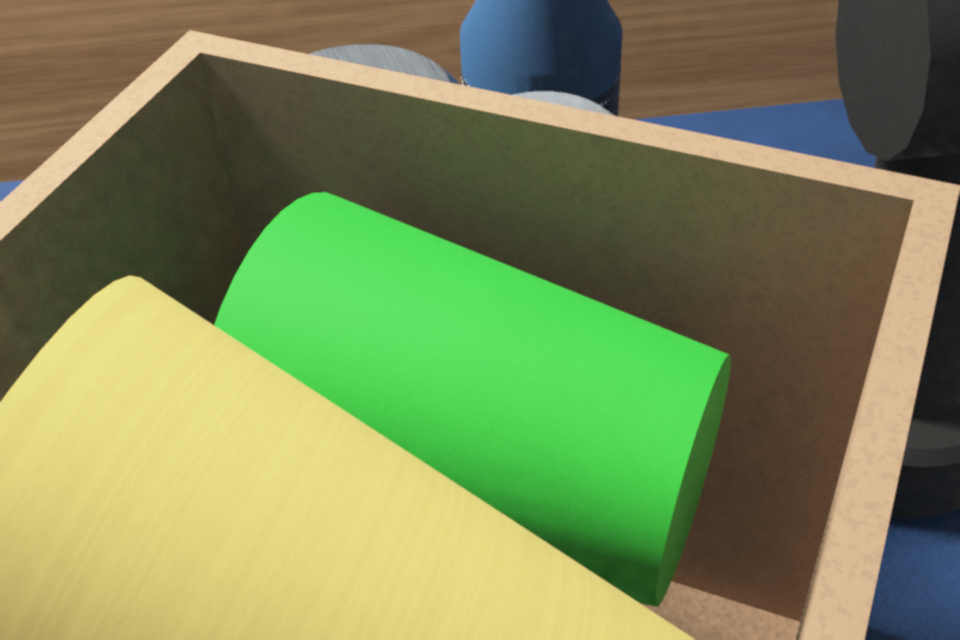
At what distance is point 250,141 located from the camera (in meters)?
0.34

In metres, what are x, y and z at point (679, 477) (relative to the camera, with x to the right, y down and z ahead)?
(0.039, 0.031, 0.240)

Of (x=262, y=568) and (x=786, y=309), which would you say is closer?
(x=262, y=568)

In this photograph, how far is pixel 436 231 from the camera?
0.33m

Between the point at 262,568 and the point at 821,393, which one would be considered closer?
the point at 262,568

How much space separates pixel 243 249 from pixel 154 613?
0.22m

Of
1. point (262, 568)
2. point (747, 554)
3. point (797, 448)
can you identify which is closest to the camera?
point (262, 568)

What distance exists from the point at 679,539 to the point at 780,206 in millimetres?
80

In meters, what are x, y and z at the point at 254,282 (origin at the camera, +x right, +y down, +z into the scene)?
(-0.048, -0.008, 0.259)

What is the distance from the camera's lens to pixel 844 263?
0.28m

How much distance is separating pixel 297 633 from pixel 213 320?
0.694ft

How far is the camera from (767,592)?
1.242 feet

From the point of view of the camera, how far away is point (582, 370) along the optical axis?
249 mm

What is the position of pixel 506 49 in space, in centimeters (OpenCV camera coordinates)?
(0.9, -9.5, 43.0)

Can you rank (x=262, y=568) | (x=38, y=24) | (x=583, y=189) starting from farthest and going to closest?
1. (x=38, y=24)
2. (x=583, y=189)
3. (x=262, y=568)

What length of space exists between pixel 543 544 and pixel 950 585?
0.812ft

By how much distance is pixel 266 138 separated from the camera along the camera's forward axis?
333 millimetres

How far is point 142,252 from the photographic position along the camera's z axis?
31.9 cm

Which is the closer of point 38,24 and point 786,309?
point 786,309

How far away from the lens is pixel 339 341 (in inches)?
9.97

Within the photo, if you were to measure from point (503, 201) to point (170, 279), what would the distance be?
0.10 meters

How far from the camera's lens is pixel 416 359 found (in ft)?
0.82

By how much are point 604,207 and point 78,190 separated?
0.415 ft
